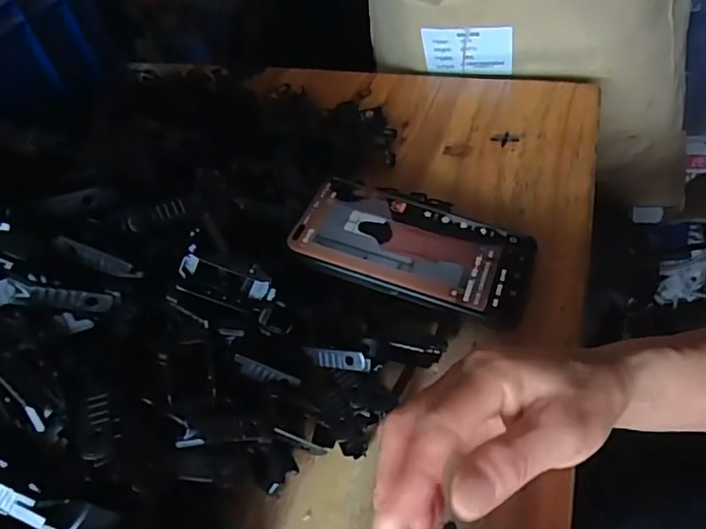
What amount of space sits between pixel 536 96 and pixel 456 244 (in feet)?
0.741

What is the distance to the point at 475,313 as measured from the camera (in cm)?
34.8

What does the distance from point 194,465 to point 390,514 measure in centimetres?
11.4

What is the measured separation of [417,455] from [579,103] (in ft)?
1.315

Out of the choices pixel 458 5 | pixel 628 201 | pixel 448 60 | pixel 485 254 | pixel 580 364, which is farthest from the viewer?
pixel 628 201

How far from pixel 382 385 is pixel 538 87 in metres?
0.349

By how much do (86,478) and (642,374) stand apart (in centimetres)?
26.0

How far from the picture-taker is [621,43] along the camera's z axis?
545 millimetres

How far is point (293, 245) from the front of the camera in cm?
37.9

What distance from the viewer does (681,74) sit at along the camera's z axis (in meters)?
0.600

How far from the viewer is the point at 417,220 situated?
396 mm

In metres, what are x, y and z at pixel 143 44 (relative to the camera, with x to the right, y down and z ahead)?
(-0.371, -0.397, 1.047)

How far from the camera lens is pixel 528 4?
517mm

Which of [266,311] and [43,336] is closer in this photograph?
[43,336]

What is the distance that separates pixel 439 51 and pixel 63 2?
37.0cm

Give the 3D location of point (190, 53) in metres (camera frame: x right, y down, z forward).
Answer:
(-0.321, -0.425, 1.161)

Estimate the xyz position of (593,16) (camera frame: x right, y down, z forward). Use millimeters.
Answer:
(238, -244, 523)

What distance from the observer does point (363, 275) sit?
0.368 m

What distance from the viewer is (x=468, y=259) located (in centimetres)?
37.4

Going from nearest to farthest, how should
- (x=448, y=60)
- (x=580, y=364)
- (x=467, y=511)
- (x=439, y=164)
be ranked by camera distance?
(x=467, y=511), (x=580, y=364), (x=439, y=164), (x=448, y=60)

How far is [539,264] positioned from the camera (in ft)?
1.211

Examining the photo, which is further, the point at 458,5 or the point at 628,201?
the point at 628,201

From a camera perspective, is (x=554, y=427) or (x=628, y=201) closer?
(x=554, y=427)
